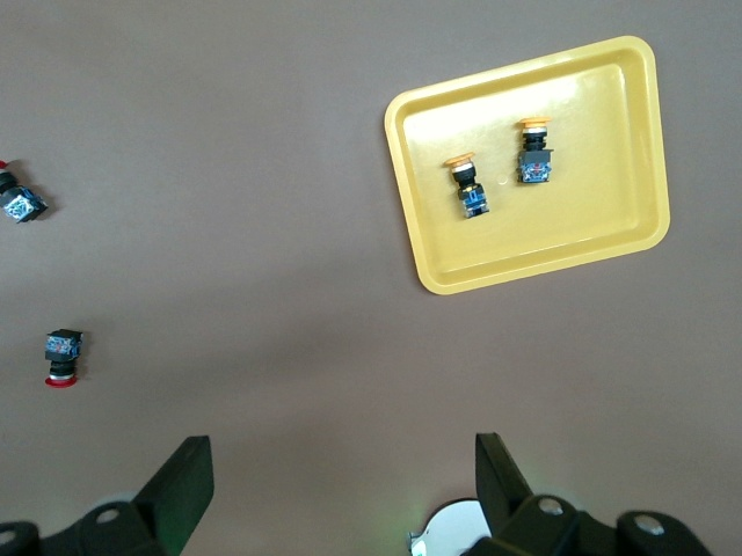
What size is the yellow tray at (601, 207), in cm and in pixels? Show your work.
True size ≈ 33.4 cm
Edges: (401, 196), (661, 136)
Size in pixels = √((661 − 401)² + (196 − 136)²) = 267 px
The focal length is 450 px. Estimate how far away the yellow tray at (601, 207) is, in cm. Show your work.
Depth = focal length × true size / size in pixels = 450 × 33.4 / 267 = 56.3 cm
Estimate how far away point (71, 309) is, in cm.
64.4
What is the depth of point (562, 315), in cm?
63.3
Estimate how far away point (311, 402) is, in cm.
67.0
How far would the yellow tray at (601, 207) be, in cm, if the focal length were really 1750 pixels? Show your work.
Depth = focal length × true size / size in pixels = 1750 × 33.4 / 267 = 218.9 cm
